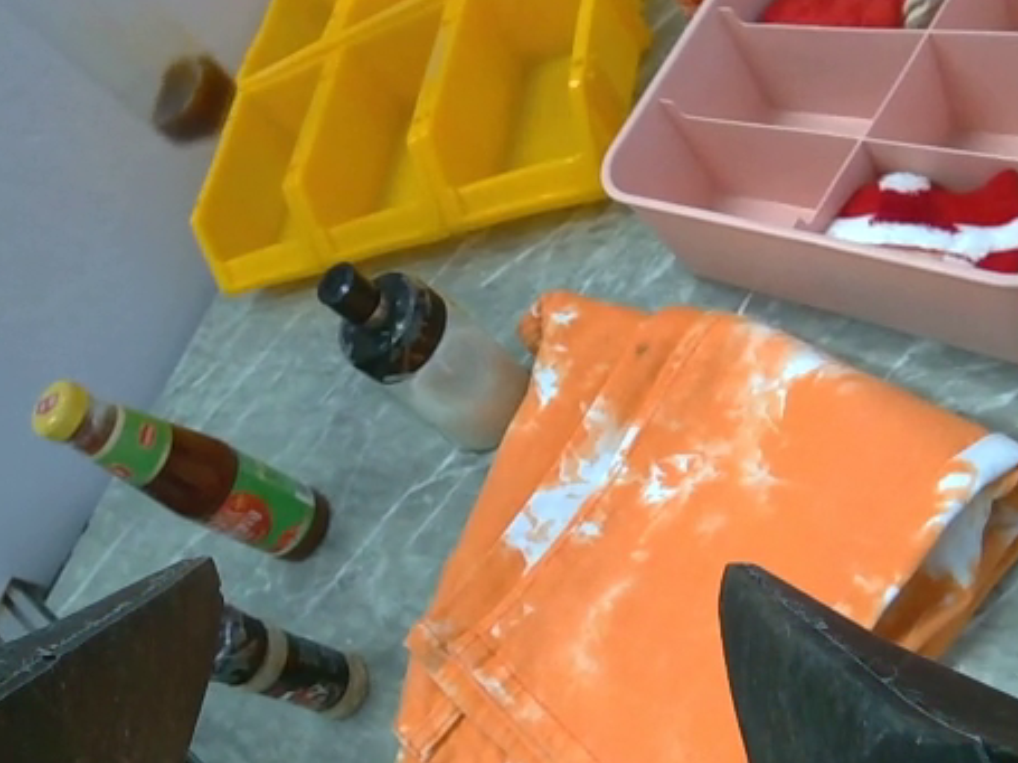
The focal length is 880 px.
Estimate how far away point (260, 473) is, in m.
0.550
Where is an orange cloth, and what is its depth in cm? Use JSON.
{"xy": [681, 444], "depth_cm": 42.1}
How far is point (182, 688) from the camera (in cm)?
13.2
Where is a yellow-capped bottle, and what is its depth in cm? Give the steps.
Pixel: (182, 466)
Edges: (42, 398), (322, 538)
Size in the image = √((322 - 42)² + (538 - 398)²) = 313 px
Actual size ≈ 19.1 cm
Depth = focal length × actual size / size in the image = 880 × 19.1 / 313 = 53.7 cm
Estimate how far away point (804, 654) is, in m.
0.106
